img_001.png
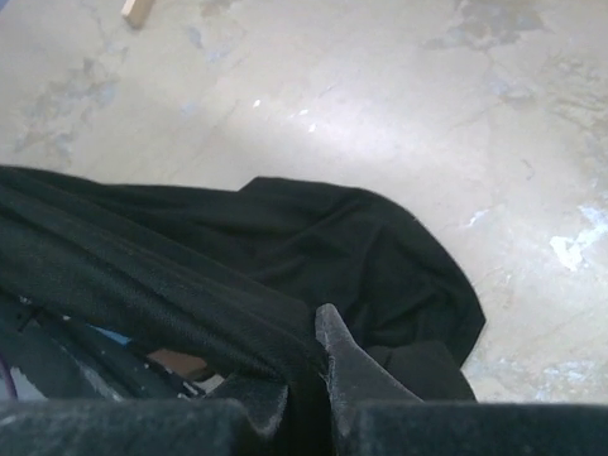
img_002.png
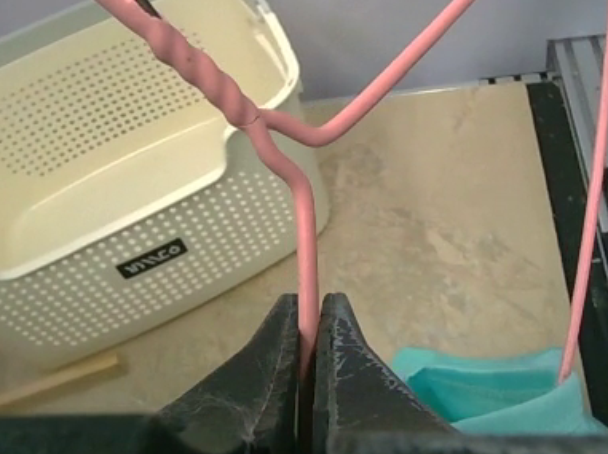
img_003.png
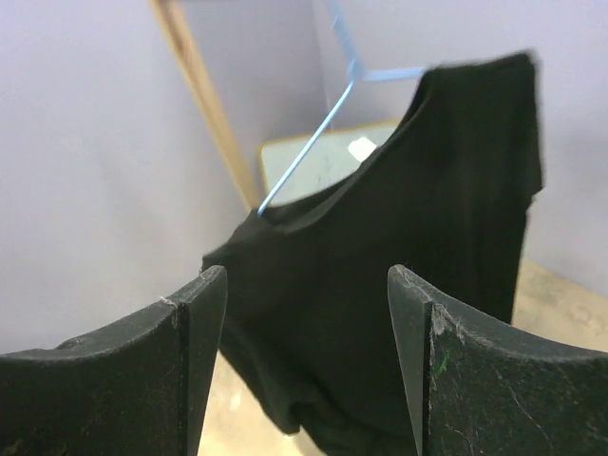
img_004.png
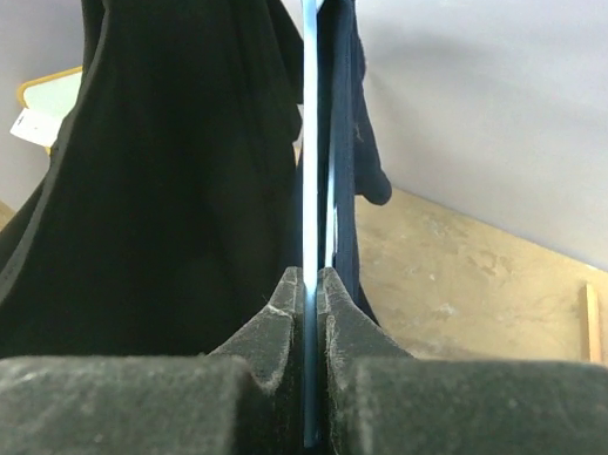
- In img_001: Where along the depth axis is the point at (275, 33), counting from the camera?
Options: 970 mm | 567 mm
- 567 mm
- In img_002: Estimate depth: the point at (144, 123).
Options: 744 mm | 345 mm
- 744 mm
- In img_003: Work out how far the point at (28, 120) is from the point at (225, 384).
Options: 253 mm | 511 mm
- 511 mm
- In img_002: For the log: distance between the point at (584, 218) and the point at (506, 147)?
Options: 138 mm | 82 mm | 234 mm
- 138 mm
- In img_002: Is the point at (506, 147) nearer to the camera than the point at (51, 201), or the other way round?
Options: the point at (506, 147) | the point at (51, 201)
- the point at (506, 147)
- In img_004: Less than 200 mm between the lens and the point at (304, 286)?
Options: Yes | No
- Yes
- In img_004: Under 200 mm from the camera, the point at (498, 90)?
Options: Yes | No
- No
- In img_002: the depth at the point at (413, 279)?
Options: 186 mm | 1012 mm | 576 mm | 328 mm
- 576 mm
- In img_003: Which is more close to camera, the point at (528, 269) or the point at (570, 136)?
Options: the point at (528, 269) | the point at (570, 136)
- the point at (570, 136)
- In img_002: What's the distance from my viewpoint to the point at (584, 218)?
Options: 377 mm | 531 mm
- 531 mm
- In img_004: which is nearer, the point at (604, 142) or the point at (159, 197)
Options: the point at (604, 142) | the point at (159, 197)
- the point at (159, 197)
